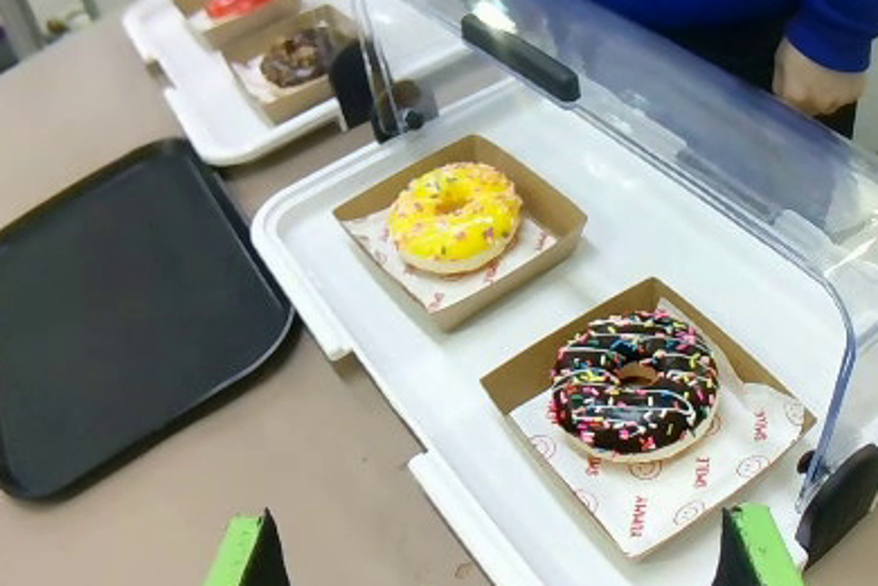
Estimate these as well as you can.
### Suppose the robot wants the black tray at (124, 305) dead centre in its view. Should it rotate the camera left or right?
left

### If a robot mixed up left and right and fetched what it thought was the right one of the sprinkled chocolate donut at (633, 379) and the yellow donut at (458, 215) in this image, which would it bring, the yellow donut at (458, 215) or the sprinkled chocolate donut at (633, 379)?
the yellow donut

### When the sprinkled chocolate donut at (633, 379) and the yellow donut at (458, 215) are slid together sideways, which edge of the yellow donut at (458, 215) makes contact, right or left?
right

